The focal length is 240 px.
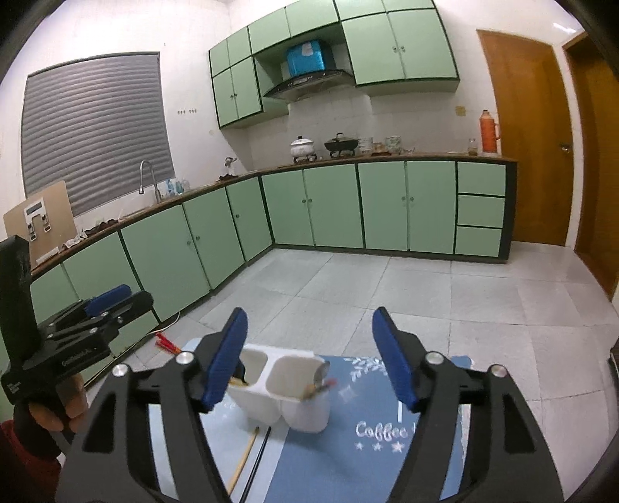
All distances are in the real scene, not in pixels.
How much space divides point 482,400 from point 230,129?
2.888 meters

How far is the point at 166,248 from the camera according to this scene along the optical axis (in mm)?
1355

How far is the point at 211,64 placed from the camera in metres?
1.856

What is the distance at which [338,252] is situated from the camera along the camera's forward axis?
2062mm

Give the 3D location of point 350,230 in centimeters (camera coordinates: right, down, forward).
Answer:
(32.6, -18.1, 191.2)

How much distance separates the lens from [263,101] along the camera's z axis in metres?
1.876

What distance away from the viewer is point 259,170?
2.292 metres

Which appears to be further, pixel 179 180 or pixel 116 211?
pixel 179 180

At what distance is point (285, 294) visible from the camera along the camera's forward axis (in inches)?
62.76

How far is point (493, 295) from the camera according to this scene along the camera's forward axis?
44.06 inches

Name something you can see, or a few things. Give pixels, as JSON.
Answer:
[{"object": "holder", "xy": [286, 395]}, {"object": "red-tipped chopstick", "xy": [325, 384]}, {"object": "wooden chopstick", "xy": [244, 459]}]

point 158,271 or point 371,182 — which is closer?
point 158,271

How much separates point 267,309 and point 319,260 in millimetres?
688

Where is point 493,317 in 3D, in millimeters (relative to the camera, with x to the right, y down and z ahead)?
(1006, 351, 977)

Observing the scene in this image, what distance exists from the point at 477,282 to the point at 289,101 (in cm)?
238.7

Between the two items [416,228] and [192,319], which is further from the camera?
[416,228]

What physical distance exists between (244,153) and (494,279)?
2788 millimetres

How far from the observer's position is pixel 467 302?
114.4 cm
